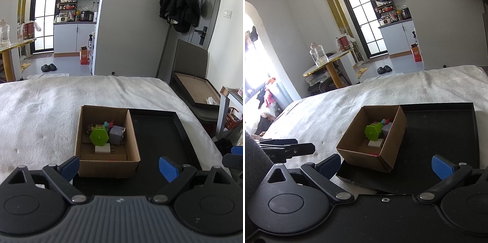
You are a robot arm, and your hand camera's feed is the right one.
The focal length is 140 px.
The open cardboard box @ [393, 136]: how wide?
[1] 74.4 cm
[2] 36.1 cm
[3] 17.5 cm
3
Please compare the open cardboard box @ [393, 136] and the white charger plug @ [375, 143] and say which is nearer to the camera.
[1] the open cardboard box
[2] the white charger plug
1
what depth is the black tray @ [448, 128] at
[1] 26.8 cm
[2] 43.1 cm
2
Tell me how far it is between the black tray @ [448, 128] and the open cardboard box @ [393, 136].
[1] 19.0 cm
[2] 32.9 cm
1
